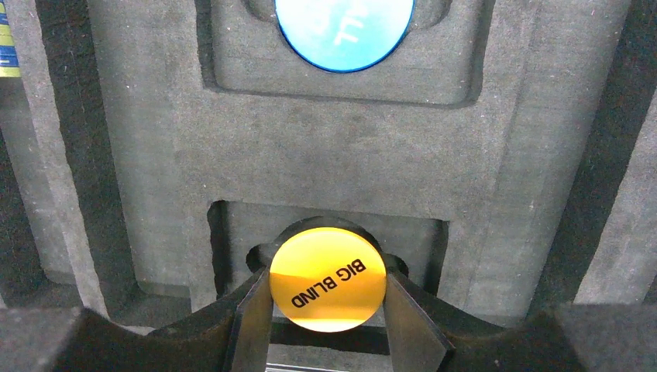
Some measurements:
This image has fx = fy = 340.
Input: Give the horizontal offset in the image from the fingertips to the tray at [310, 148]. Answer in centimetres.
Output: 0.6 to the left
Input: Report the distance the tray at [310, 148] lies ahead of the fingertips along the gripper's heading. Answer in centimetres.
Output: 1.2
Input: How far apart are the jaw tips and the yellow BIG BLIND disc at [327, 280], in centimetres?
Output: 2.2
